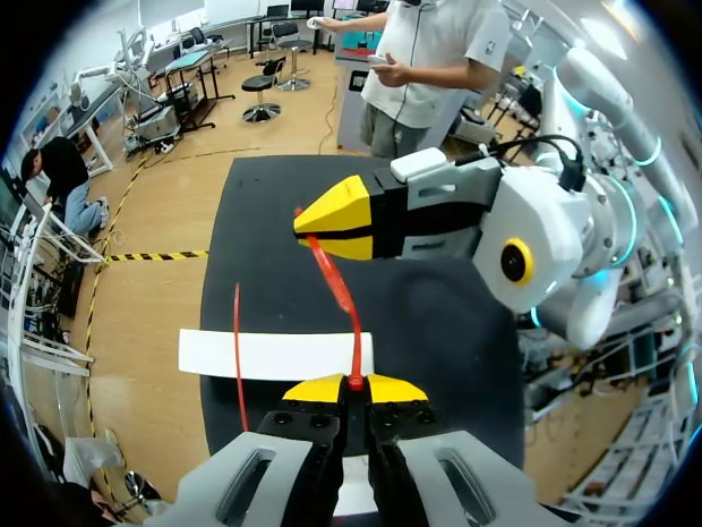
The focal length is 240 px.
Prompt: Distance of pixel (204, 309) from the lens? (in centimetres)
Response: 38.9

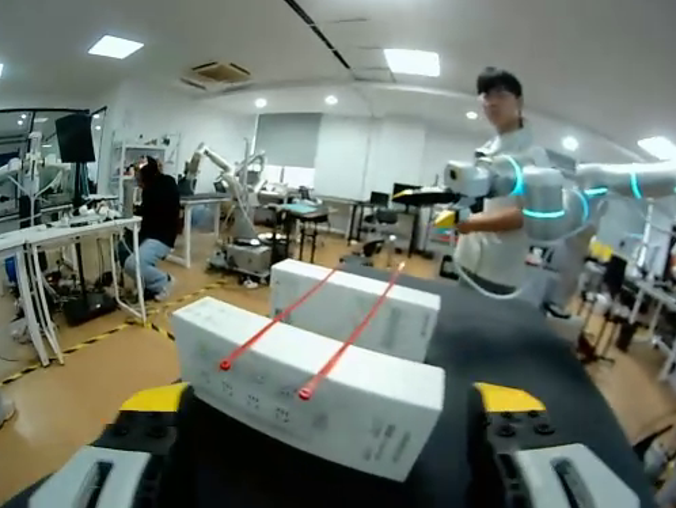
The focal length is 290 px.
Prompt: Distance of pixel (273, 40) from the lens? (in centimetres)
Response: 242.0

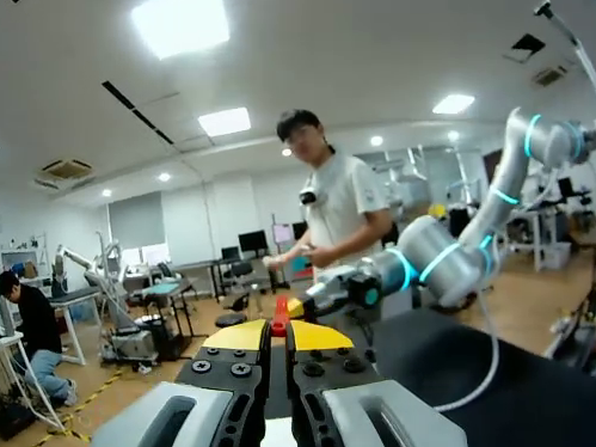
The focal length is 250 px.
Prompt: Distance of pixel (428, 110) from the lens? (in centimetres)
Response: 356.1

